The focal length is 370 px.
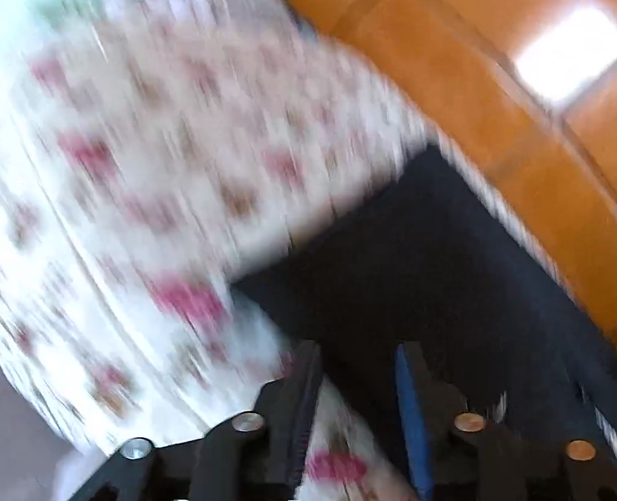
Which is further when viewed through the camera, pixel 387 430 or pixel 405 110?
pixel 405 110

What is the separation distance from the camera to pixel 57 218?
0.140 m

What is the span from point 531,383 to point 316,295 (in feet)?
0.722

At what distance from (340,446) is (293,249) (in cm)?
10.5

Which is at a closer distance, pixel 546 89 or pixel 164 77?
pixel 164 77

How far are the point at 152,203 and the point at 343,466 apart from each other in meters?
0.148

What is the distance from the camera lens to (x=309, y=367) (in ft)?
0.338

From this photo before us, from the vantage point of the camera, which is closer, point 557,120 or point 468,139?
point 557,120

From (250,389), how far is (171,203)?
0.096m

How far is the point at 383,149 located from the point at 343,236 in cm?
17.1

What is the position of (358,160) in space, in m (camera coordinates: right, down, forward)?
(0.043, -0.079, 0.318)

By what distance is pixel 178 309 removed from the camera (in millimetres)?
147

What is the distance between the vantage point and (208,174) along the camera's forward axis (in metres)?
0.200

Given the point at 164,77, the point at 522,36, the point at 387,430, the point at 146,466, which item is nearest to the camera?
the point at 146,466

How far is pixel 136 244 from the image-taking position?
153 millimetres

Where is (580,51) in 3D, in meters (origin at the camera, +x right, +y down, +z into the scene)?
(0.406, -0.313, 0.399)

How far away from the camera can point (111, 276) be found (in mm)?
140

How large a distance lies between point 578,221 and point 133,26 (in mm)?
652

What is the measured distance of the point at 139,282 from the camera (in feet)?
0.474

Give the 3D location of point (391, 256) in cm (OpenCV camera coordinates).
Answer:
(5.7, 0.4, 25.4)

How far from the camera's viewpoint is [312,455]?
13.8 centimetres

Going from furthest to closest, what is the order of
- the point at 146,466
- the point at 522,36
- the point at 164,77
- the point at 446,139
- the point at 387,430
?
the point at 446,139 > the point at 522,36 > the point at 164,77 > the point at 387,430 > the point at 146,466

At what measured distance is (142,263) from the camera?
150 millimetres
